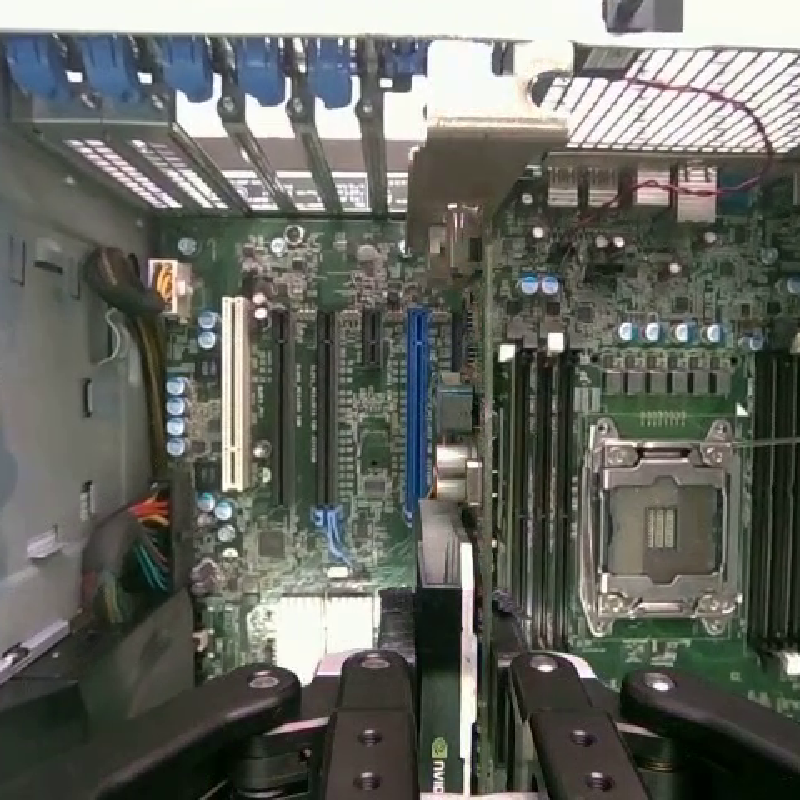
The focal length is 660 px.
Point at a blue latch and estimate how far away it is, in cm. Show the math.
Pixel: (260, 72)
Edges: (239, 74), (284, 69)
Apparent span = √((284 - 239)² + (74 - 69)²) = 45 px
True span ≈ 1.2 cm
Distance from the camera = focal length · true span / apparent span = 660 · 1.2 / 45 = 17.6 cm
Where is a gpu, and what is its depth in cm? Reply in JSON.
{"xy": [442, 640], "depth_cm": 12.3}
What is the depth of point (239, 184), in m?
0.25
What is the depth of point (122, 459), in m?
0.27
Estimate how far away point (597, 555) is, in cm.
30.5
